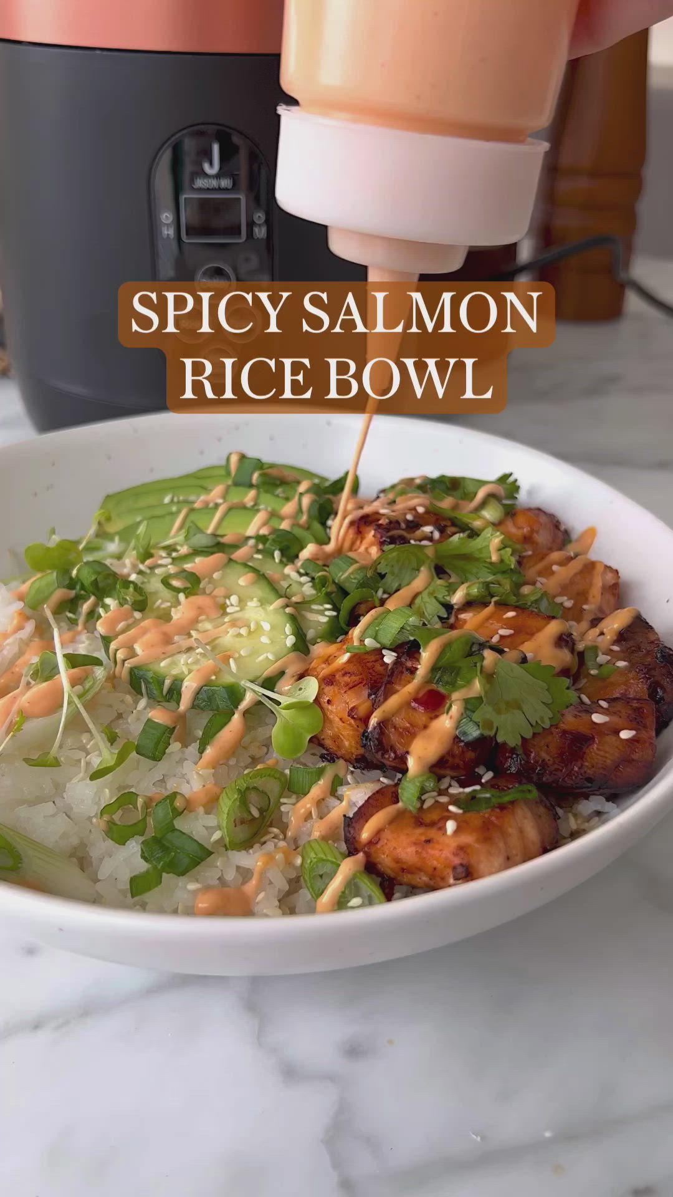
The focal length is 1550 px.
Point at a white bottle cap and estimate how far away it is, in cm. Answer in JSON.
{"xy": [405, 189], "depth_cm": 34.9}
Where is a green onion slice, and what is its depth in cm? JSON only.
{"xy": [249, 807], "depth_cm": 35.5}
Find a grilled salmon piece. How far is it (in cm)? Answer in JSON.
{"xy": [457, 850], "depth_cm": 32.0}
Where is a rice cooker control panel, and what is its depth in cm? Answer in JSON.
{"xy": [212, 209], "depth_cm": 47.3}
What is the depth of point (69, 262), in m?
0.492
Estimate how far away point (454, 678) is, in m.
0.353
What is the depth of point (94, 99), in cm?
45.8
